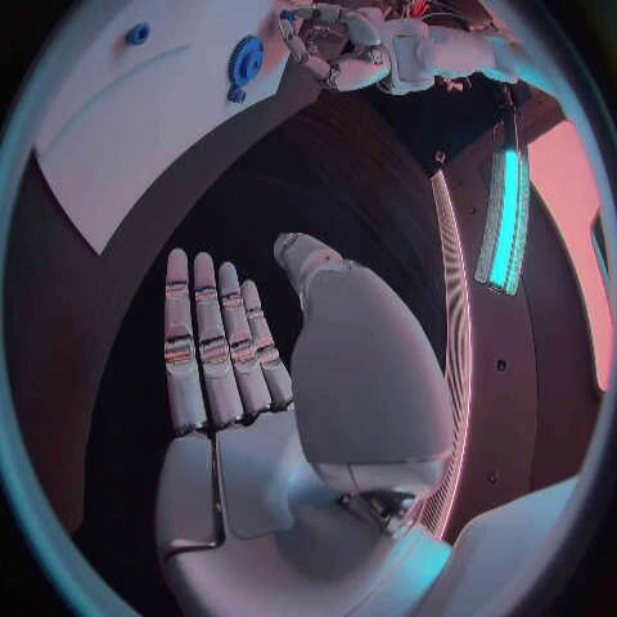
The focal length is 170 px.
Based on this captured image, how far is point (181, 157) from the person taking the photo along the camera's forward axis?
0.513ft

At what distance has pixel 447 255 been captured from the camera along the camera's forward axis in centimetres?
170.4
